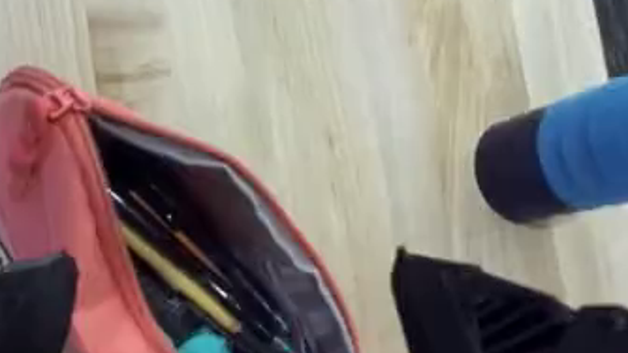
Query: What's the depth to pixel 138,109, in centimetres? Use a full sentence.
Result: The distance from the camera to pixel 138,109 is 38.9 cm.
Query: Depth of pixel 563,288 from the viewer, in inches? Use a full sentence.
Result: Relative to the camera, pixel 563,288 sits at a depth of 20.2 in.
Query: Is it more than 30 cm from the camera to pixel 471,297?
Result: no
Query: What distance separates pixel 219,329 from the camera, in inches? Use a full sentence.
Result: Pixel 219,329 sits 13.8 in from the camera.
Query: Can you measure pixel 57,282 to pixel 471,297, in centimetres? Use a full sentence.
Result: The distance of pixel 57,282 from pixel 471,297 is about 11.1 cm.
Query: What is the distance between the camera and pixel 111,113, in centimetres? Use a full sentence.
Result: The range from the camera to pixel 111,113 is 28.2 cm.
